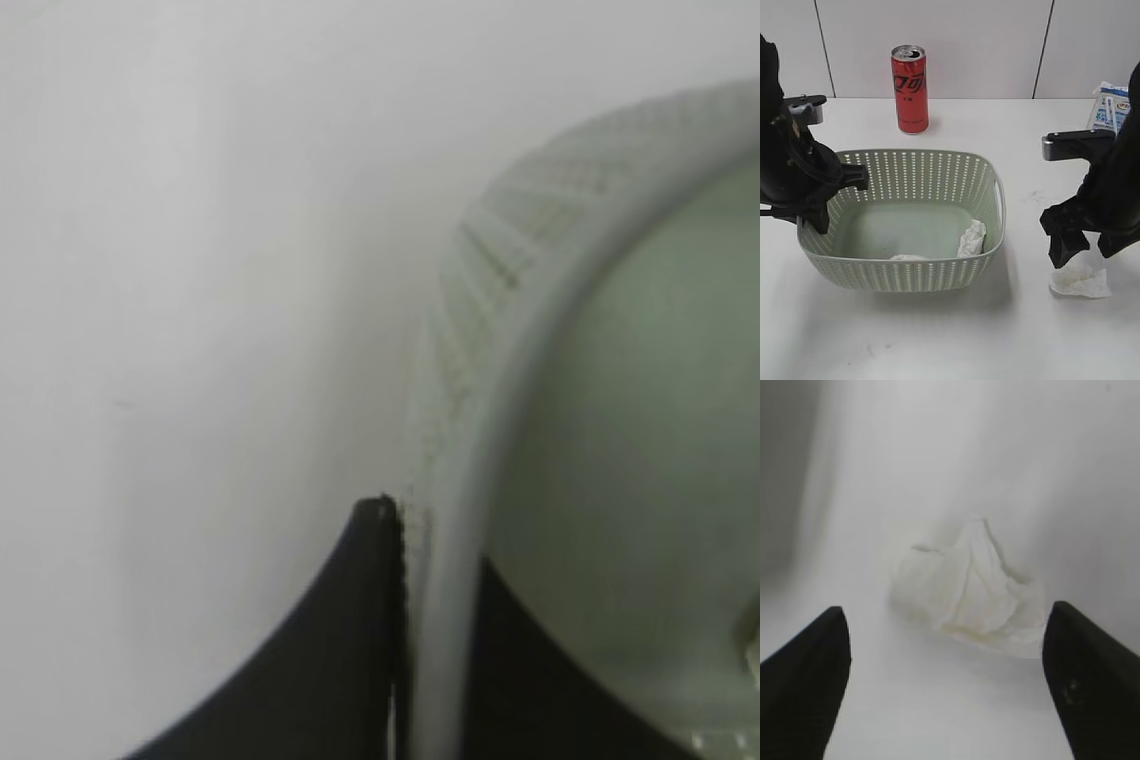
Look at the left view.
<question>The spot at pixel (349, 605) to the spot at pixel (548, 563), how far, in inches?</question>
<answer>4.0 inches</answer>
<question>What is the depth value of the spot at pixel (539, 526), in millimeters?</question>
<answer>176 millimeters</answer>
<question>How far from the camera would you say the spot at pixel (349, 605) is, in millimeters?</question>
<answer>87 millimeters</answer>
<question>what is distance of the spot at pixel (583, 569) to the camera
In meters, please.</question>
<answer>0.179 meters</answer>
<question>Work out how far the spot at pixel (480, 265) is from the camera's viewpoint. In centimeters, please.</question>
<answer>17.4 centimeters</answer>
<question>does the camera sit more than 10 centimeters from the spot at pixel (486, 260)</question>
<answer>yes</answer>
